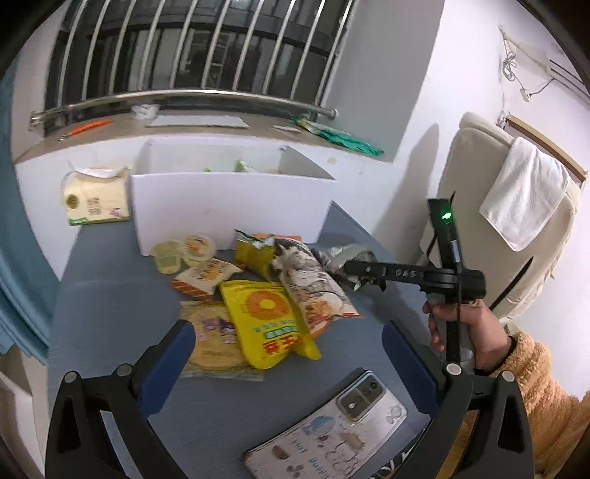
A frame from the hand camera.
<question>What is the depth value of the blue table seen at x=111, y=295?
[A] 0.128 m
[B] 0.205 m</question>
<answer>[B]</answer>
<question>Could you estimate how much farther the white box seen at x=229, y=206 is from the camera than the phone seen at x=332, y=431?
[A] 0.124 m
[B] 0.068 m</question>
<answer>[A]</answer>
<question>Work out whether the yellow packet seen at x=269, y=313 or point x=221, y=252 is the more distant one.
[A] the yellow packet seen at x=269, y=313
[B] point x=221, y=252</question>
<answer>[B]</answer>
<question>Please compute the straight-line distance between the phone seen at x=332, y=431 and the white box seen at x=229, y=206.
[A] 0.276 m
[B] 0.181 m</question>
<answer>[A]</answer>
